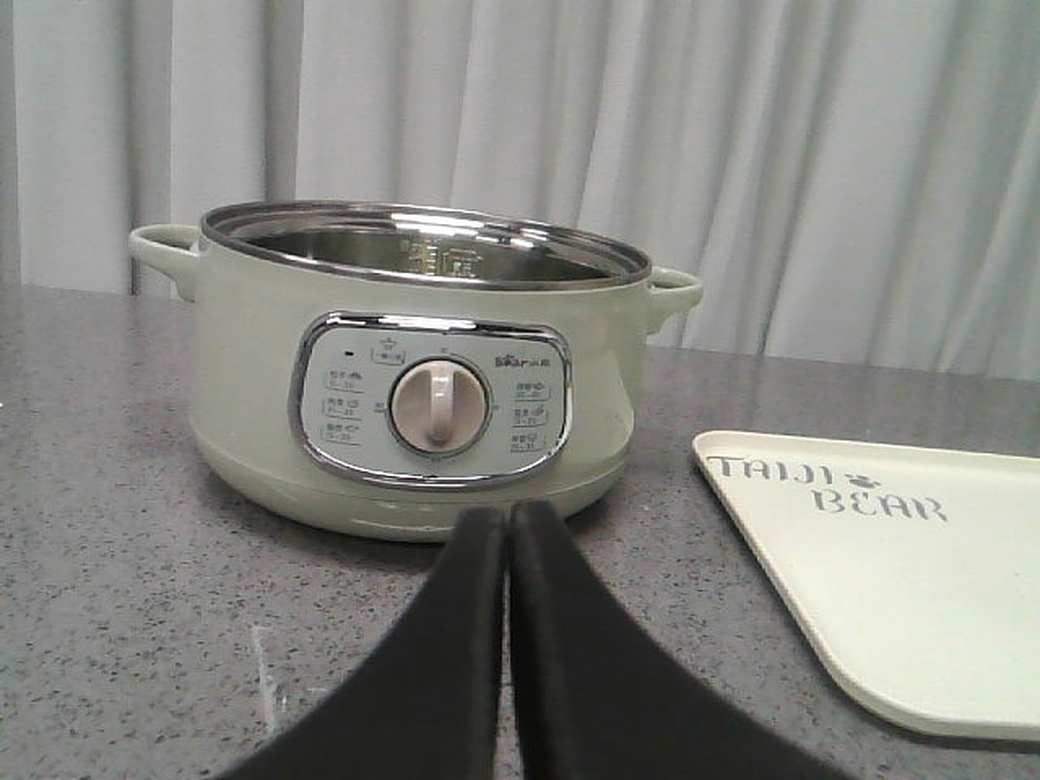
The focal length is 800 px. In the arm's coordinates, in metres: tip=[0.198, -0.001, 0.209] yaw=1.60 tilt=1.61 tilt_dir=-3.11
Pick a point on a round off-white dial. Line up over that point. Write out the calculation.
Round off-white dial: pixel (436, 408)
Going straight down, the gripper lands: below the image
Error right in the image ≈ -0.015 m
Error up in the image ≈ 0.190 m
Image right, in the arm's axes = (cos(yaw), sin(yaw)) = (cos(1.60), sin(1.60)) = (-0.029, 1.000)
Image up, in the arm's axes = (-sin(yaw), cos(yaw)) = (-1.000, -0.029)
Move = error right × image right + error up × image up = -0.015 × (-0.029, 1.000) + 0.190 × (-1.000, -0.029) = (-0.190, -0.021) m
Target = tip + move = (0.198, -0.001) + (-0.190, -0.021) = (0.008, -0.022) m
Length of the move = √((-0.190)² + (-0.021)²) = 0.191 m
Lined up to begin with (within 0.02 m)? 0.191 ≥ 0.02, so no
